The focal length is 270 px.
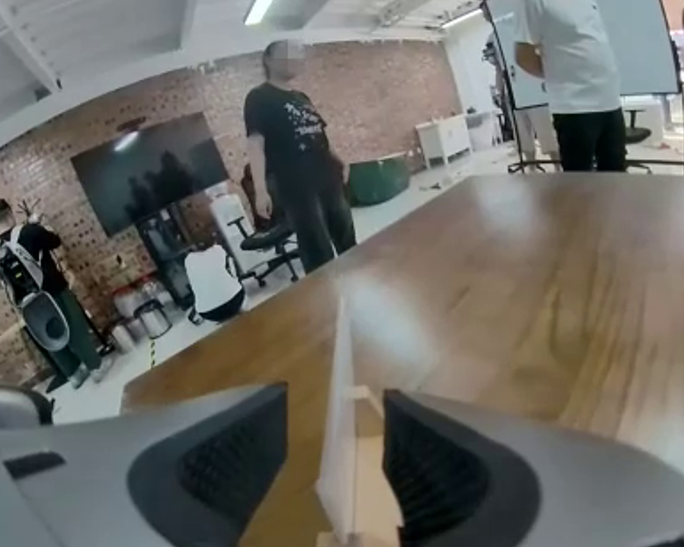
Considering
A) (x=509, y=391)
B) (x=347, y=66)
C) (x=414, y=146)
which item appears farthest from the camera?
(x=414, y=146)

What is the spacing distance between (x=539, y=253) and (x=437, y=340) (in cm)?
20.4

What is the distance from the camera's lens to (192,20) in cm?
176.2

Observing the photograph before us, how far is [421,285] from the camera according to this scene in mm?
361

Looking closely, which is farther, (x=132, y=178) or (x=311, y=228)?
(x=132, y=178)

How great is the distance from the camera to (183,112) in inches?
94.33

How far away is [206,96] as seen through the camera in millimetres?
2475

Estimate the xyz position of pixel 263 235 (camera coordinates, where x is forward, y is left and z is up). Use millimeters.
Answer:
(2223, 670, 322)

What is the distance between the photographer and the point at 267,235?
2218mm

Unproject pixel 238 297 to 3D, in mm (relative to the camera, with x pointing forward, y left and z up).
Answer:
(2074, 824, -201)

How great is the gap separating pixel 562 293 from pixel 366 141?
401.9 centimetres

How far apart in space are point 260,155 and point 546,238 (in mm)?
1267

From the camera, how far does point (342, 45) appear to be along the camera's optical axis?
3.179 meters

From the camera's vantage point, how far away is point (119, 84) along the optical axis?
6.359ft

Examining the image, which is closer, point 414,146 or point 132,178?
point 132,178

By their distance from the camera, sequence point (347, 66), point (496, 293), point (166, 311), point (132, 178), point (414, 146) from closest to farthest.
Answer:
point (496, 293) < point (132, 178) < point (166, 311) < point (347, 66) < point (414, 146)

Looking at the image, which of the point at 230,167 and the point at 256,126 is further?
the point at 230,167

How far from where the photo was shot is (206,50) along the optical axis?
90.97 inches

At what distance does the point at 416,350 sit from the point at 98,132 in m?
3.469

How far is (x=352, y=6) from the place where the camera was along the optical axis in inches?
111.08

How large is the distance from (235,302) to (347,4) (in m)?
4.192

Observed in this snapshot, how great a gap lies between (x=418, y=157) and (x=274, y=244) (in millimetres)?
3344

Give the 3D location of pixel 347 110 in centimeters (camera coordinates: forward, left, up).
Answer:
(345.0, -8.7, 233.2)
